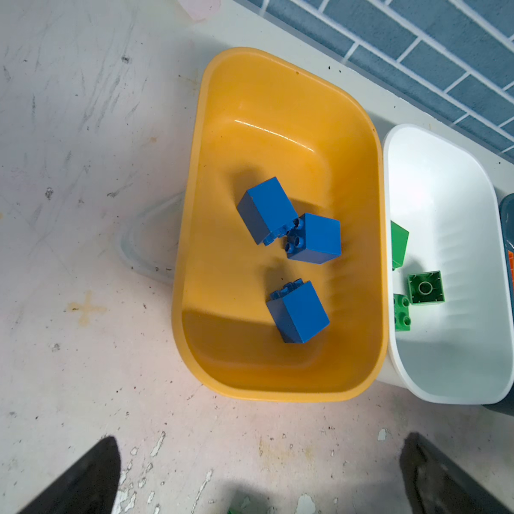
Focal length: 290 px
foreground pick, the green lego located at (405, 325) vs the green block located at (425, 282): The green lego.
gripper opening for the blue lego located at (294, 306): 4.2 centimeters.
